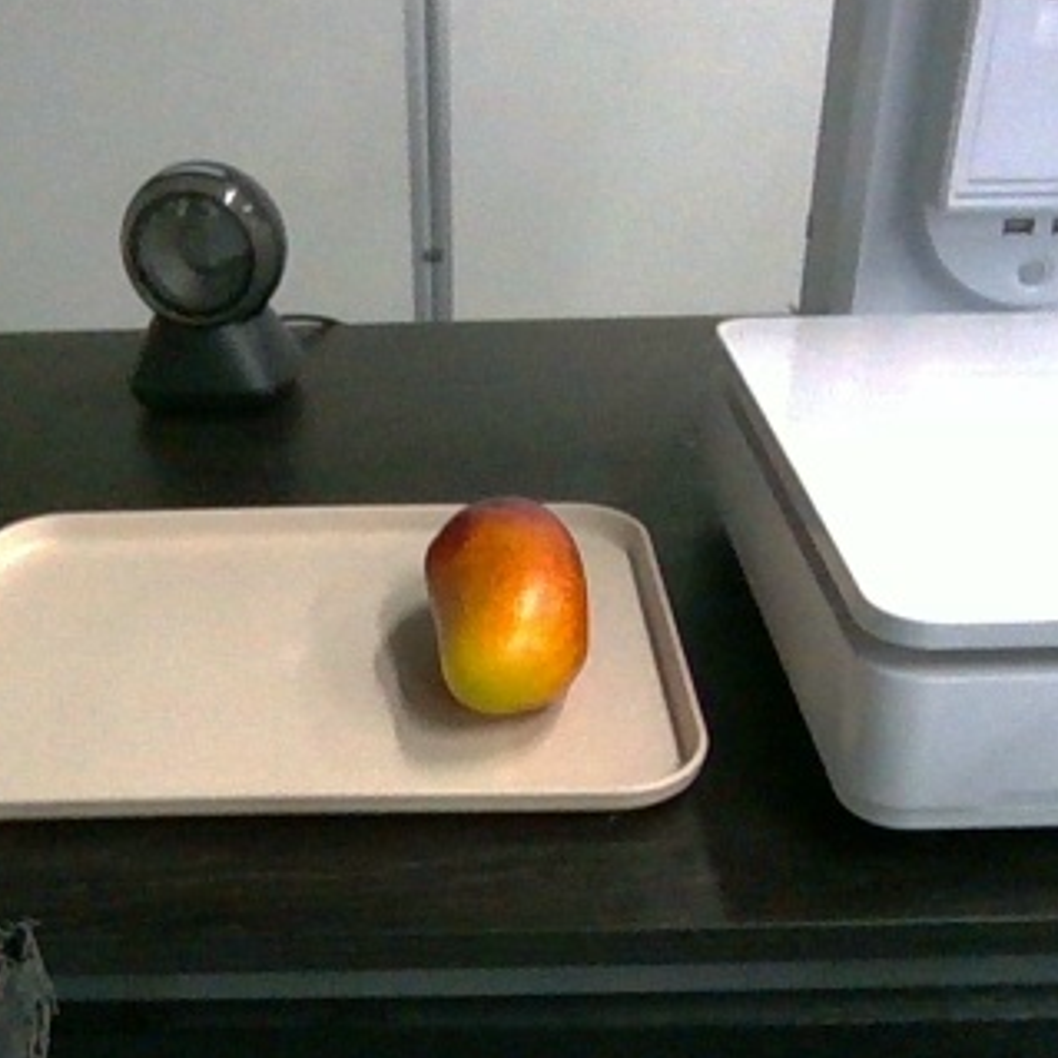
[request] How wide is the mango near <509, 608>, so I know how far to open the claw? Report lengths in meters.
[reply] Around 0.058 m.
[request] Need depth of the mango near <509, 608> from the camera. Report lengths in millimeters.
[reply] Around 471 mm.
